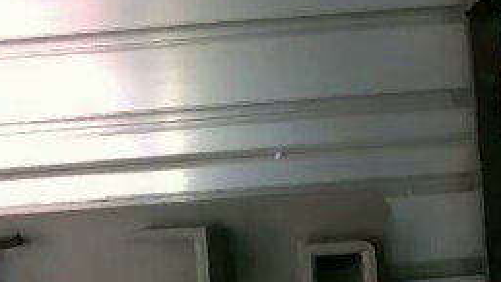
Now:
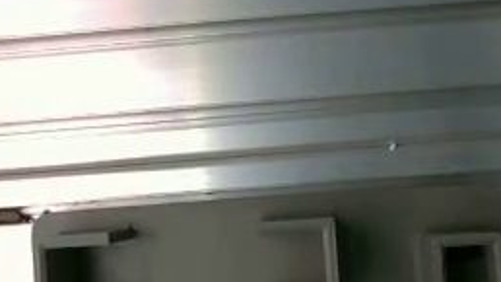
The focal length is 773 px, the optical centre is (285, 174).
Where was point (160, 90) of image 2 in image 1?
[51, 99]
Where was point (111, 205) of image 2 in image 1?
[2, 212]
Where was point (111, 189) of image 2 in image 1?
[1, 197]
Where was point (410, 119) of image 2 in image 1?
[296, 128]
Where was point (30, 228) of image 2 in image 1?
out of view
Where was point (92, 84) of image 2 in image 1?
out of view
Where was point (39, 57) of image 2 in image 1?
out of view
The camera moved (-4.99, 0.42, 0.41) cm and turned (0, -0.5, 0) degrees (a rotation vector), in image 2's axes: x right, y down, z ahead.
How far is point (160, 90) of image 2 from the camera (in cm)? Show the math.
Same point in image 1: (51, 99)
Lens distortion: small
Corrected for the turn = (51, 99) rotated by (0, 0.5, 0) degrees = (58, 99)
Shift in x = 58 − 160 = -102 px
Pixels from centre = 58 − 285 = -227 px
Depth = (focal length × move right − pixels from centre × move ahead) ÷ shift = (773 × (-4.99) − (-227) × 0.41) ÷ (-102) = (-3857.27 − (-93.07)) ÷ (-102) = -3764.2 ÷ (-102) = 36.9 cm
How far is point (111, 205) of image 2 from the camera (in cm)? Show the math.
Same point in image 1: (2, 212)
Lens distortion: small
Corrected for the turn = (2, 212) rotated by (0, 0.5, 0) degrees = (10, 212)
Shift in x = 10 − 111 = -101 px
Pixels from centre = 10 − 285 = -275 px
Depth = (focal length × move right − pixels from centre × move ahead) ÷ shift = (773 × (-4.99) − (-275) × 0.41) ÷ (-101) = (-3857.27 − (-112.75)) ÷ (-101) = -3744.52 ÷ (-101) = 37.1 cm
